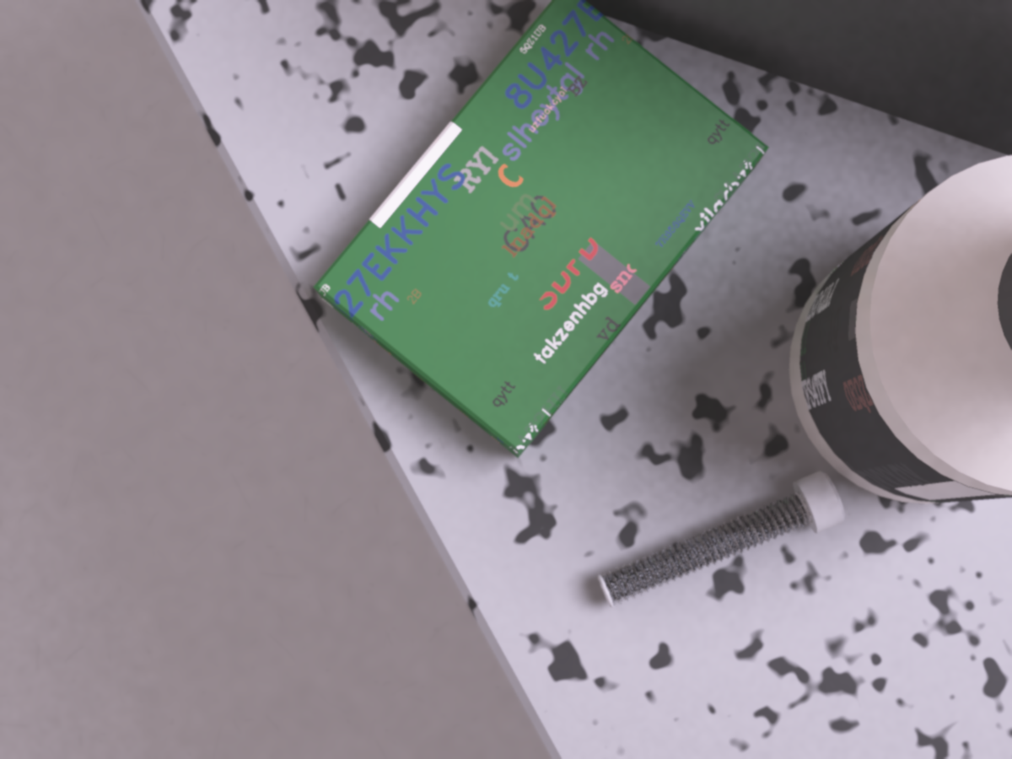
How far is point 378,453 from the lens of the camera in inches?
45.25

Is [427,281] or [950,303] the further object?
[427,281]

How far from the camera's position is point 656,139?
0.39 m

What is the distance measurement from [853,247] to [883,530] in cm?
6.4

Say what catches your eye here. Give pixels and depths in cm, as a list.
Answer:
- box (540, 221): 38.7 cm

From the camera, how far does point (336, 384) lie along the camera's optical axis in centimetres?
115.3

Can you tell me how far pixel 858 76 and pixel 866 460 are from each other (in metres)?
0.09

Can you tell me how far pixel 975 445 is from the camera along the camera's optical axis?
0.31m

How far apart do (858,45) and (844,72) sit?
0.066 feet

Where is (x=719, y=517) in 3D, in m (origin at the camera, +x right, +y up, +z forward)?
(0.048, -0.031, 0.404)

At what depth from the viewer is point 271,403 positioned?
1152 millimetres

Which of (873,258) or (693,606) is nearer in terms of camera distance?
(873,258)

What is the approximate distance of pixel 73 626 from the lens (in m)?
1.14

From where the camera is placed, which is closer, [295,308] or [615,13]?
[615,13]

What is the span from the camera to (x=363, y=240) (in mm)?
387

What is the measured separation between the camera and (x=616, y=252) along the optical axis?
38.7 cm

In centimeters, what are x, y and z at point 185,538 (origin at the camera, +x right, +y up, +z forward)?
(-20.3, -10.1, 114.4)

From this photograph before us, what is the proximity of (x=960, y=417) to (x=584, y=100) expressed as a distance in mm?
122
